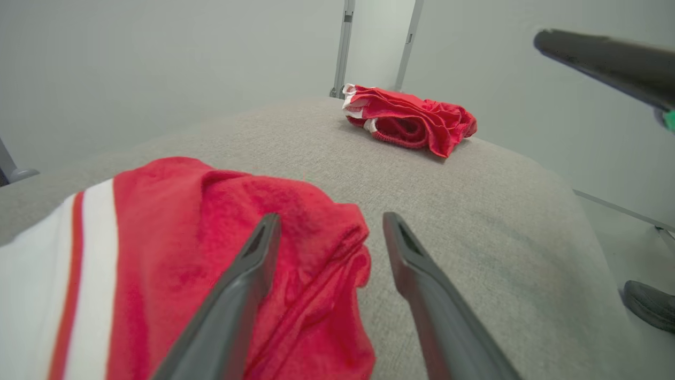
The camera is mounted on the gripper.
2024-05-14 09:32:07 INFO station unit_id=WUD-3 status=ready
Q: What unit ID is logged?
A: The logged unit ID is WUD-3.
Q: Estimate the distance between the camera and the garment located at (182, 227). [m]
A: 0.097 m
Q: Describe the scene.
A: Two dark gripper fingers reach over a grey surface with a rounded edge, next to a red and white piece of fabric. Another red and white cloth lies folded further back. Plain pale walls or panels stand behind, and a dark shoe is partly visible at the right.
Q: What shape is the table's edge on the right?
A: Rounded, curving outward
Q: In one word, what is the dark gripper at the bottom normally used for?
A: Grasping
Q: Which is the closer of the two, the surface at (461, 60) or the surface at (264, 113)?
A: the surface at (264, 113)
